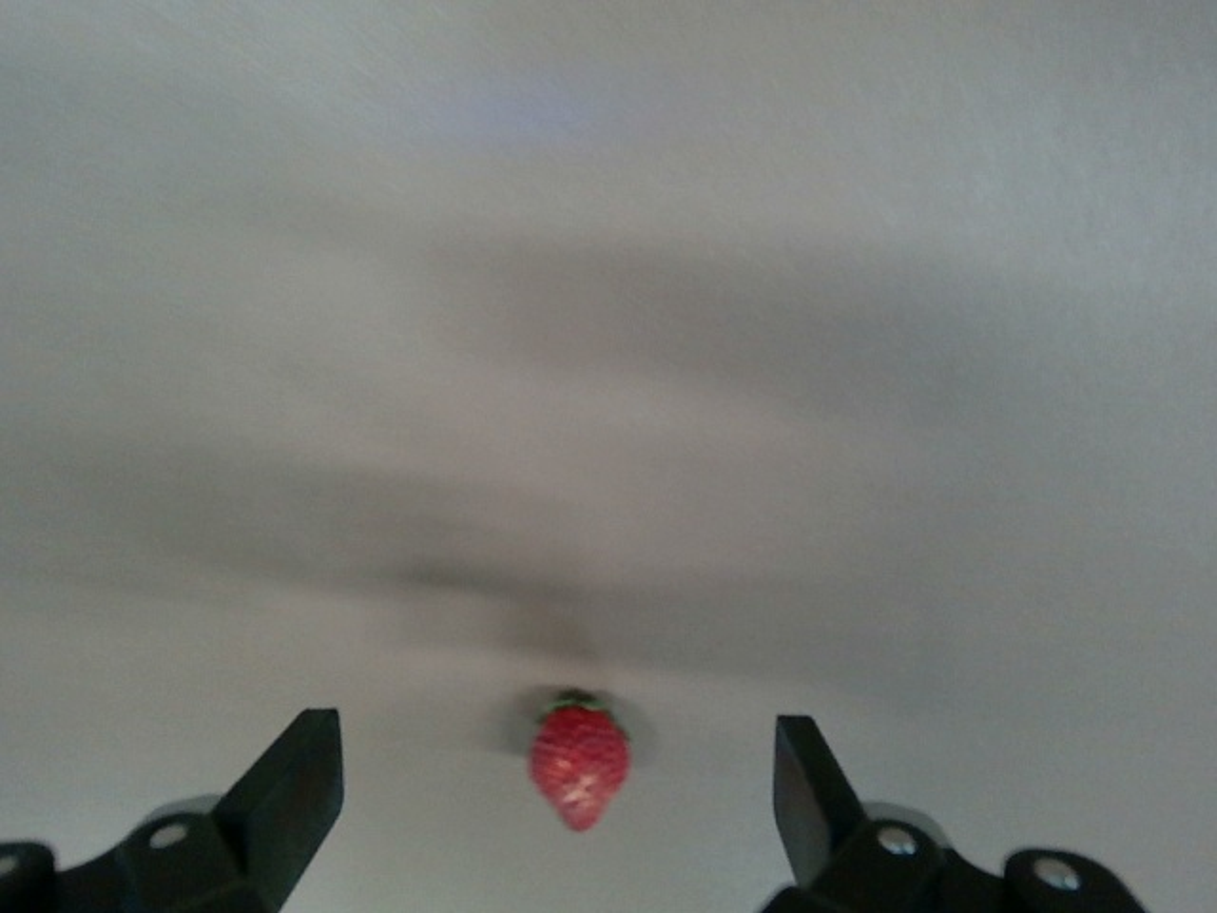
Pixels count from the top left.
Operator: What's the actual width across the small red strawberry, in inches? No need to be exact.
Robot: Around 1 inch
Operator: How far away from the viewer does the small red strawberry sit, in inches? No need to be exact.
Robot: Around 9 inches
